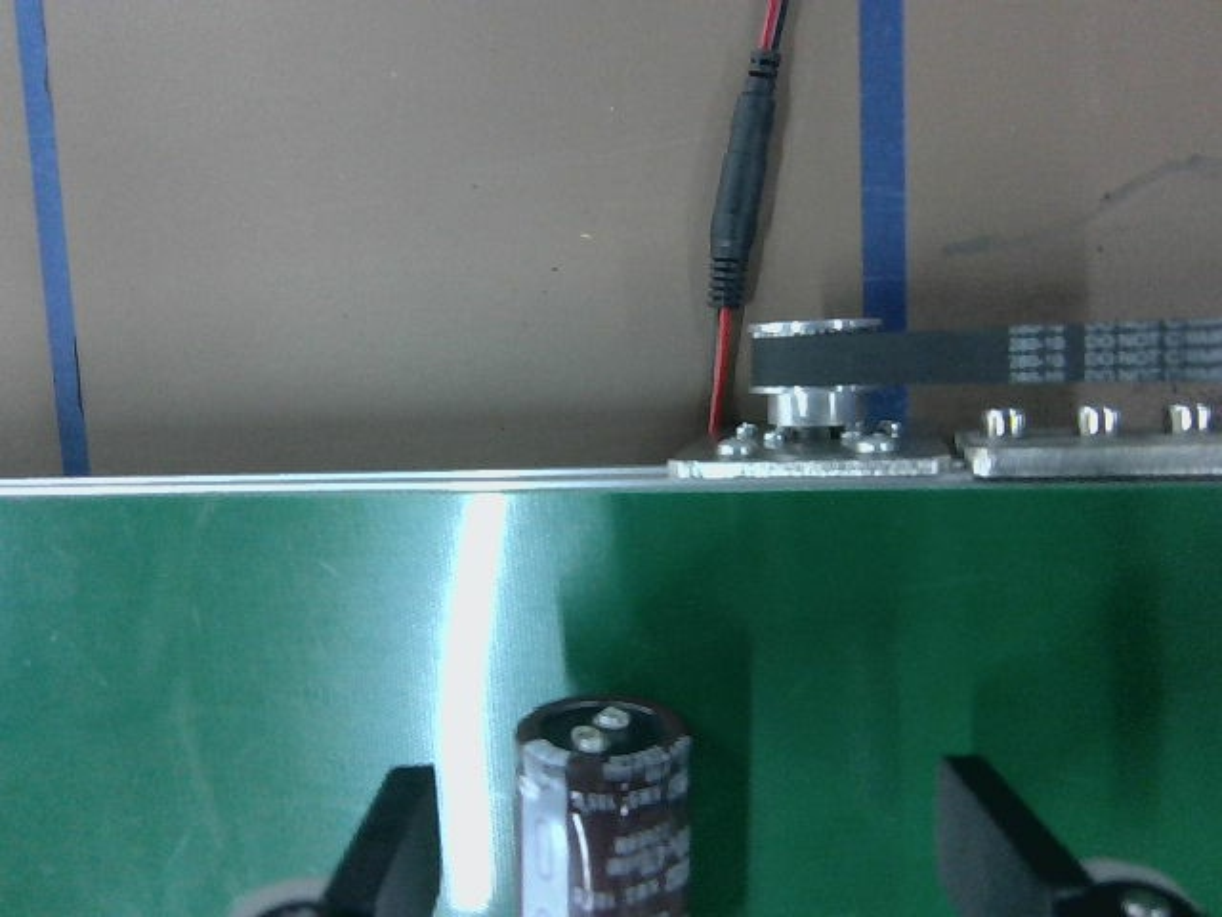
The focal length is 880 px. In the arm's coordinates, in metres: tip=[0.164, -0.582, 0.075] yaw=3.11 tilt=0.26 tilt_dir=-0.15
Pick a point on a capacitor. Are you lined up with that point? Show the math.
Capacitor: pixel (604, 831)
Going straight down, the gripper lands at: (682, 784)
Offset right in the image ≈ -0.010 m
Offset up in the image ≈ -0.002 m
Image right, in the arm's axes = (cos(yaw), sin(yaw)) = (cos(3.11), sin(3.11)) = (-1.000, 0.032)
Image up, in the arm's axes = (-sin(yaw), cos(yaw)) = (-0.032, -1.000)
Move = offset right · image right + offset up · image up = -0.010 · (-1.000, 0.032) + (-0.002) · (-0.032, -1.000) = (0.010, 0.002) m
New position = tip + move = (0.164, -0.582) + (0.010, 0.002) = (0.174, -0.580) m
Distance to move = √(0.010² + 0.002²) = 0.010 m
Lined up (within 0.02 m)? 0.010 < 0.02, so yes
